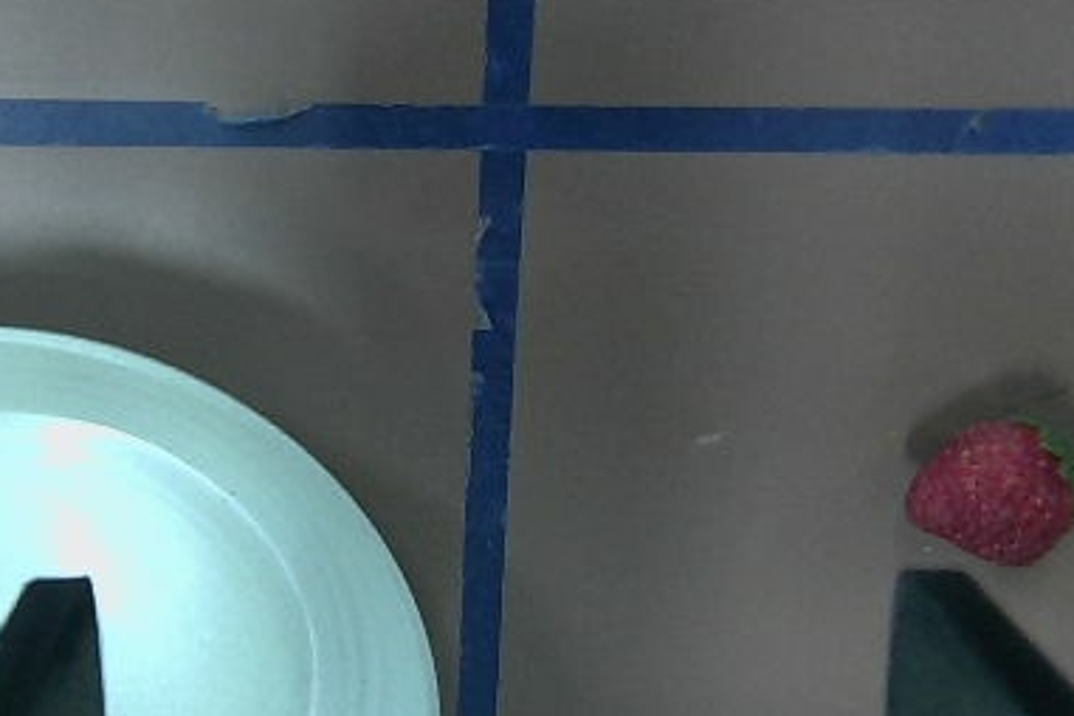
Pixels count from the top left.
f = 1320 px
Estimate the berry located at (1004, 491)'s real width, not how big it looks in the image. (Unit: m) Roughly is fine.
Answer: 0.03
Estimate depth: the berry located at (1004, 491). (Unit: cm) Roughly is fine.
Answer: 28
